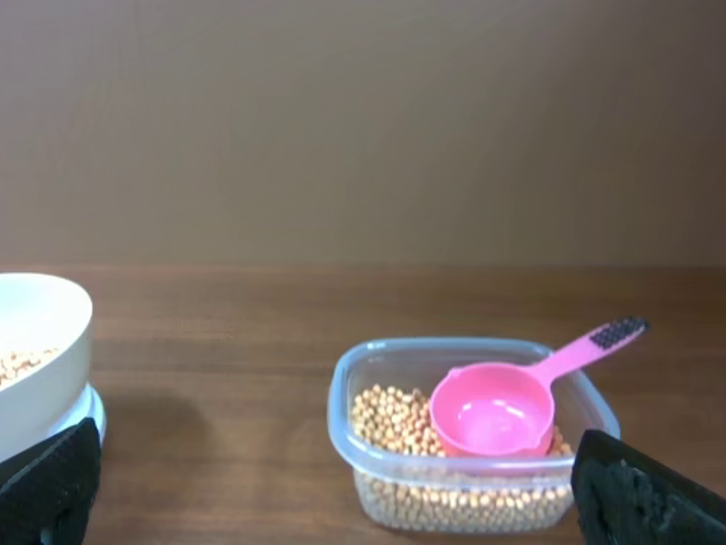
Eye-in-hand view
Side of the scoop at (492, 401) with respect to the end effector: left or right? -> right
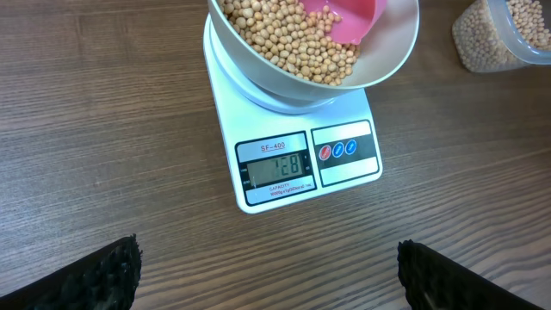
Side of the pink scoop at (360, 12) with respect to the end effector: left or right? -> right
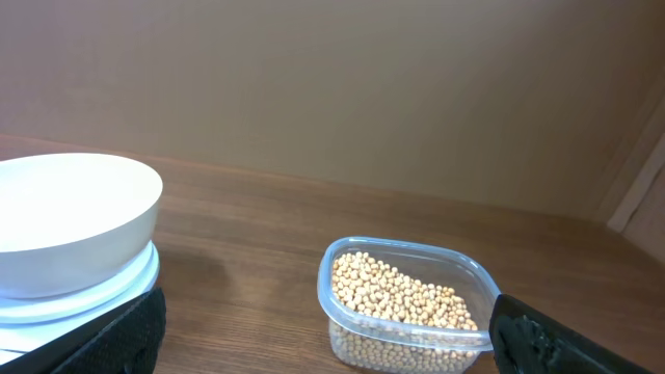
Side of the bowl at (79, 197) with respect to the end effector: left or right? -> left
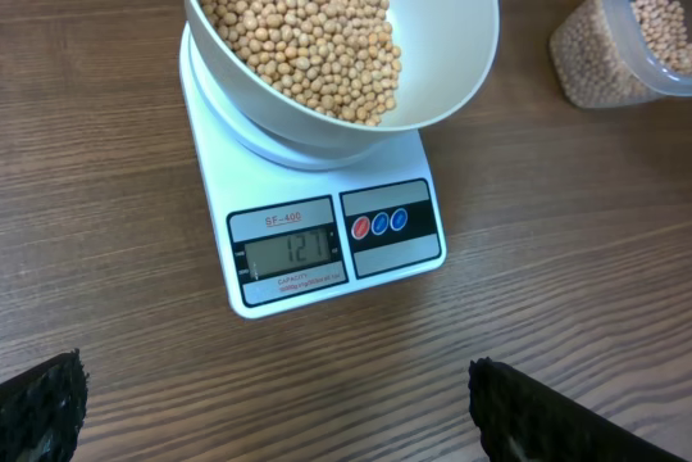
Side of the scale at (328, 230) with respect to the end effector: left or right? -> right
